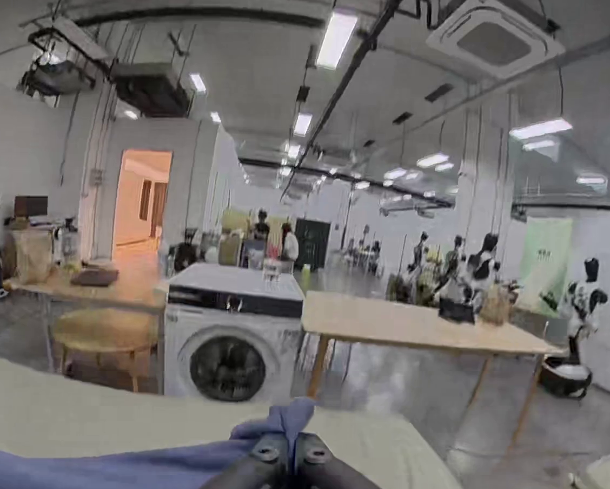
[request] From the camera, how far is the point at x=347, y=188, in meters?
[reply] 8.139 m
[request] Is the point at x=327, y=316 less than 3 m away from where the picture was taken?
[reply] Yep
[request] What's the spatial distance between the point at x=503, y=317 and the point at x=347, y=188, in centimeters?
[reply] 654.4 cm
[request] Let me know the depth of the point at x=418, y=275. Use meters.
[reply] 6.056 m
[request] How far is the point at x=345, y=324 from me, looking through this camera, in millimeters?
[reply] 1371 mm
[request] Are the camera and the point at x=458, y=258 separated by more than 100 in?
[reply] Yep
